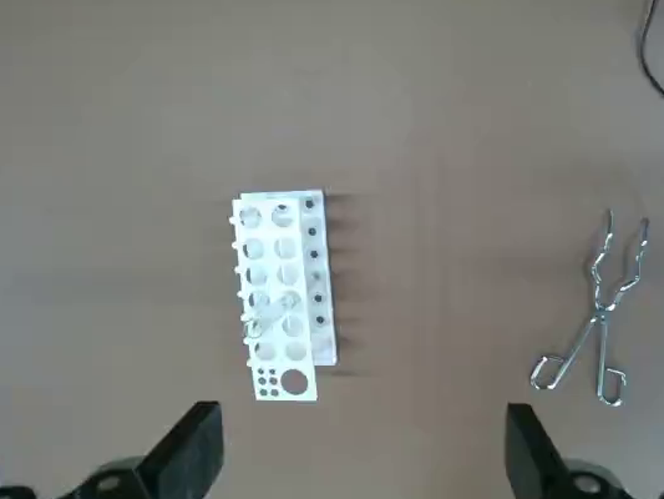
> Give the true size of the white test tube rack along its longest axis.
About 22.8 cm.
